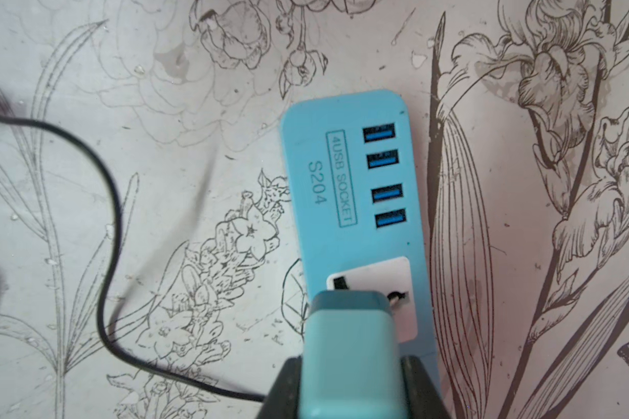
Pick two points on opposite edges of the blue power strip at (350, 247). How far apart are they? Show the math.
True size ≈ 4.8 cm
Opposite edges: (301, 254), (423, 238)
Apparent size = √((423 - 301)² + (254 - 238)²) = 123 px
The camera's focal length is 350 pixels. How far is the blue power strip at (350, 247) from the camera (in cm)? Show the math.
Depth = focal length · true size / apparent size = 350 · 4.8 / 123 = 13.7 cm
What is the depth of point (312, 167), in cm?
12.5
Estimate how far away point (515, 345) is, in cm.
19.1
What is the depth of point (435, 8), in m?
0.160
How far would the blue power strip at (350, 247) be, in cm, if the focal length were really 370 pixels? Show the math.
Depth = focal length · true size / apparent size = 370 · 4.8 / 123 = 14.4 cm
